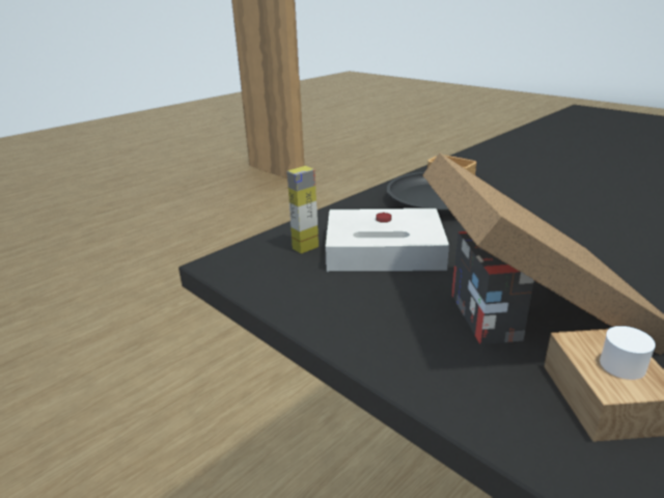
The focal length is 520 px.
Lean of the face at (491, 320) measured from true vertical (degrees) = 0°
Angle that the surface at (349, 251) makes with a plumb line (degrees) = 2°
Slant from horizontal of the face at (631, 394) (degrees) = 0°
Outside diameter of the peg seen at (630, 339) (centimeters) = 3 centimeters
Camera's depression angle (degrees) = 27°
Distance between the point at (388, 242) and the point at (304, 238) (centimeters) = 10 centimeters
